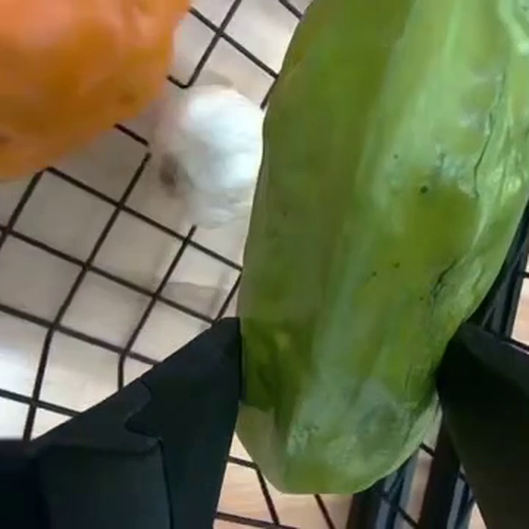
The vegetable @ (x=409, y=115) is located 2.2 inches from the end effector's fingertips.
